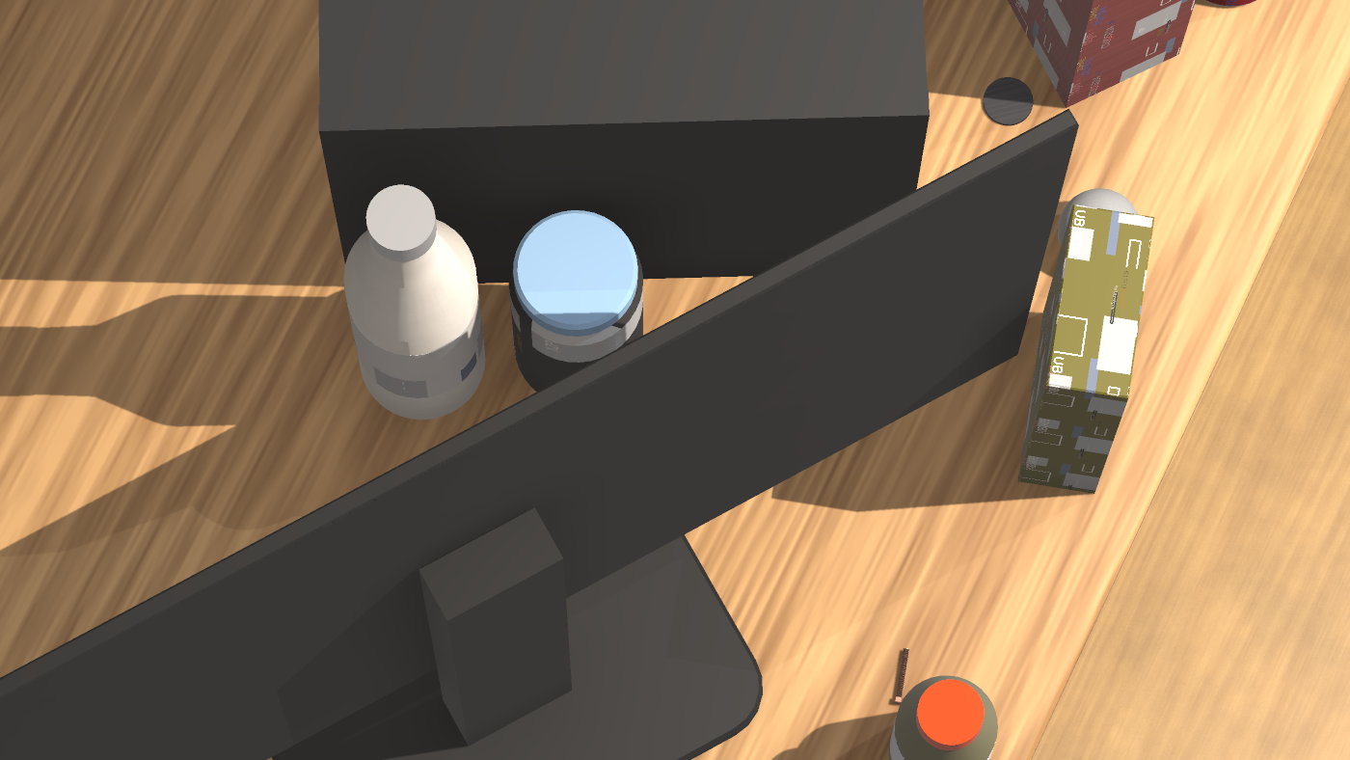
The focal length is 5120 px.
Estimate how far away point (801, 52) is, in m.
2.231
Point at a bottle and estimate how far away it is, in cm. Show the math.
Position in the image: (944, 722)
Endpoints: (896, 717), (996, 717)
Span in the image = 996 − 896 = 100 px
Physical span ≈ 4.5 cm
Distance = focal length × physical span ÷ span in the image = 5120 × 4.5 ÷ 100 = 230.4 cm
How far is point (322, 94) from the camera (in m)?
2.225
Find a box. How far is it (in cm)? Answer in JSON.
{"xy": [1086, 348], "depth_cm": 226.4}
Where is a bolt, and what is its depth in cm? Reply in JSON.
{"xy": [902, 677], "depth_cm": 240.1}
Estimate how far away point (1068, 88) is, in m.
2.453
